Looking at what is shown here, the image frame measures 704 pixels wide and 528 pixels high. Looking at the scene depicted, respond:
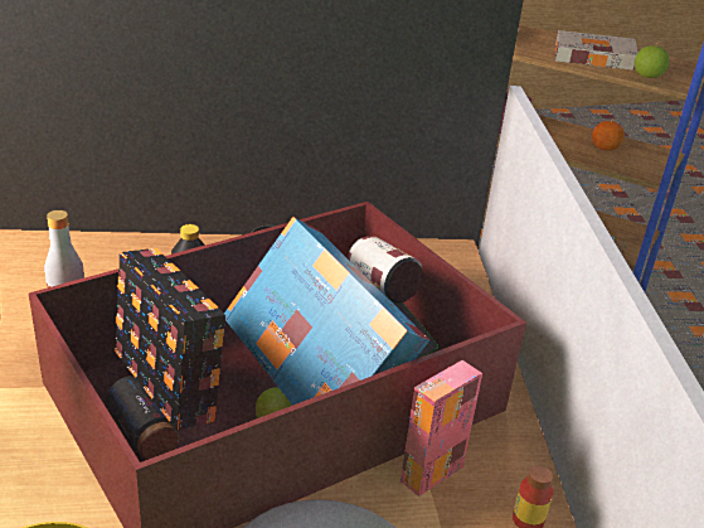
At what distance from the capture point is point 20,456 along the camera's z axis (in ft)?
4.025

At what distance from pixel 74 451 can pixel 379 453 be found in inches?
17.08

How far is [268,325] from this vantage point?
52.76 inches

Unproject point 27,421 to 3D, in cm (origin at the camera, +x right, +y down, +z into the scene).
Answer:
(-48.0, 23.2, 128.7)

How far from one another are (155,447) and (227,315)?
0.263 m

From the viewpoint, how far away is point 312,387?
1.255m

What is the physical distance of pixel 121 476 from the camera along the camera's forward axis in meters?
1.071

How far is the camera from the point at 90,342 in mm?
1366

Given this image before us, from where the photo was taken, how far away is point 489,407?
4.468 ft

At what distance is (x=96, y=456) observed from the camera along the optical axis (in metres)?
1.165

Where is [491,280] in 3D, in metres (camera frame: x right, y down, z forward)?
(0.270, 0.032, 1.757)

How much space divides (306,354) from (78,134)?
2.208ft

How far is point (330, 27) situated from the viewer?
1563 millimetres

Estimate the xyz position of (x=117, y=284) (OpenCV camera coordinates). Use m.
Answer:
(-0.356, 0.030, 1.343)

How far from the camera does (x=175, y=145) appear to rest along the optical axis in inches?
65.32

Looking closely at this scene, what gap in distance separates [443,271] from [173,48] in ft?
2.016
